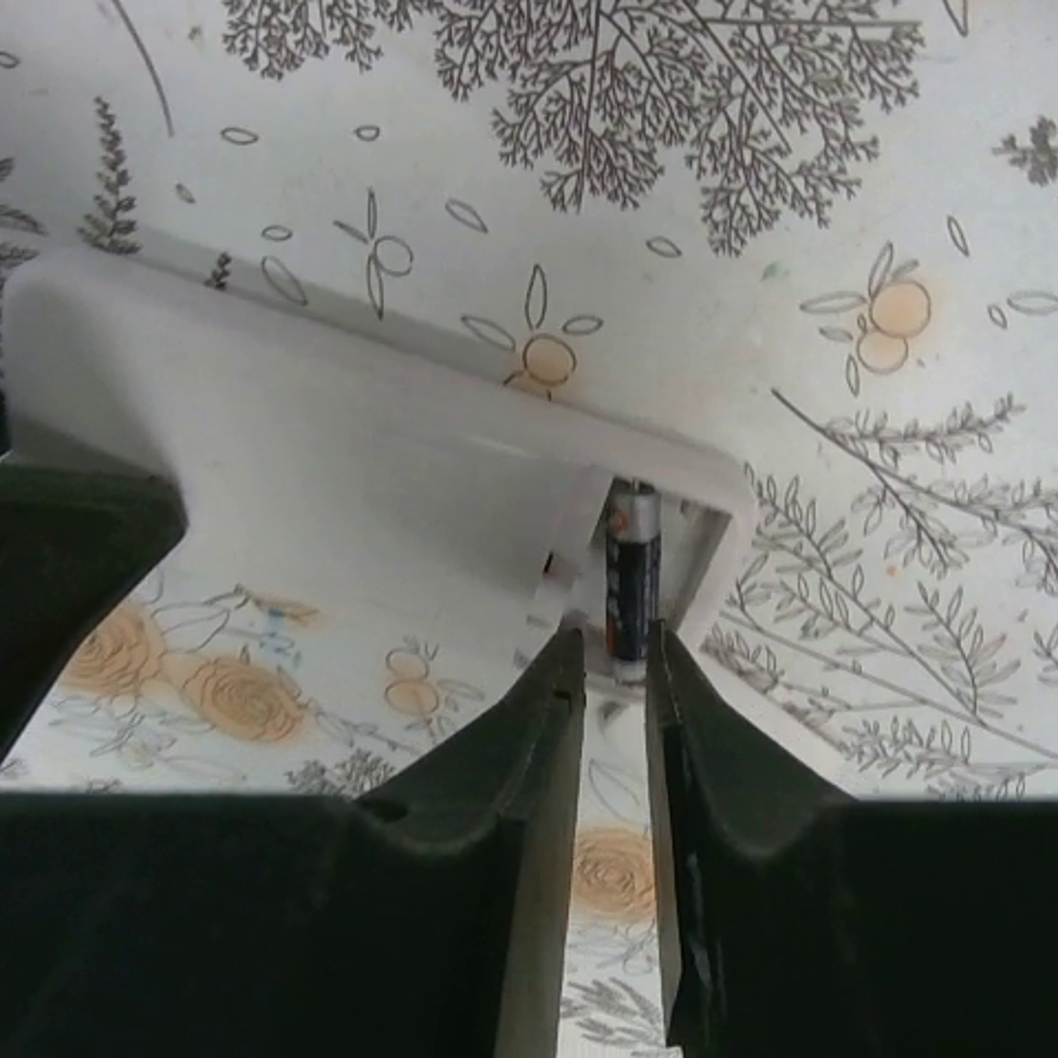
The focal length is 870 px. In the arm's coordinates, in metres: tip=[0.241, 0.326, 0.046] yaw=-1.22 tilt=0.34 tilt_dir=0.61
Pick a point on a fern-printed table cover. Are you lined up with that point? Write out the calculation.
Fern-printed table cover: pixel (970, 265)
Where the gripper would land: (624, 591)
Error right in the picture ~ 0.056 m
Error up in the picture ~ 0.059 m
Picture right, in the arm's axes = (cos(yaw), sin(yaw)) = (cos(-1.22), sin(-1.22)) = (0.344, -0.939)
Picture up, in the arm's axes = (-sin(yaw), cos(yaw)) = (0.939, 0.344)
Move = error right * picture right + error up * picture up = 0.056 * (0.344, -0.939) + 0.059 * (0.939, 0.344) = (0.075, -0.032) m
Goal = tip + move = (0.241, 0.326) + (0.075, -0.032) = (0.316, 0.294) m
Length of the move = sqrt(0.075**2 + (-0.032)**2) = 0.082 m
Lined up (within 0.02 m)? 0.082 >= 0.02, so no
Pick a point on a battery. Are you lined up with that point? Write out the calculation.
Battery: pixel (633, 508)
Where the gripper would land: (624, 591)
Error right in the picture ~ 0.002 m
Error up in the picture ~ 0.017 m
Picture right, in the arm's axes = (cos(yaw), sin(yaw)) = (cos(-1.22), sin(-1.22)) = (0.344, -0.939)
Picture up, in the arm's axes = (-sin(yaw), cos(yaw)) = (0.939, 0.344)
Move = error right * picture right + error up * picture up = 0.002 * (0.344, -0.939) + 0.017 * (0.939, 0.344) = (0.017, 0.004) m
Goal = tip + move = (0.241, 0.326) + (0.017, 0.004) = (0.258, 0.330) m
Length of the move = sqrt(0.017**2 + 0.004**2) = 0.017 m
Lined up (within 0.02 m)? 0.017 < 0.02, so yes
